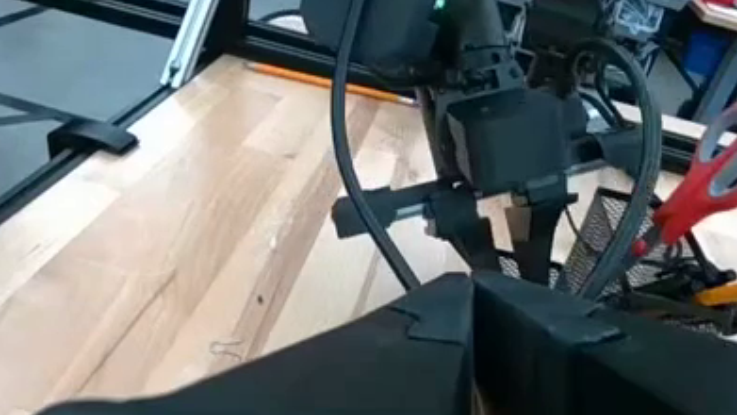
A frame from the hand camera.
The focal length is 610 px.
> Looking at this photo, is the point at x=404, y=240 or the point at x=720, y=97 farther from where the picture was taken?
point at x=720, y=97
> Between the point at x=404, y=240 and the point at x=49, y=253, what's the distance, in feet? Number only.
0.8
> Between the point at x=278, y=225 and the point at x=25, y=49, what's the distance, in feet? Number only.
7.5
> The point at x=49, y=253 is it farther from camera than the point at x=278, y=225?
no
> What's the difference between how far the point at x=95, y=38 is and how far the point at x=38, y=121 is from the camera, in feet? Number only.
1.9
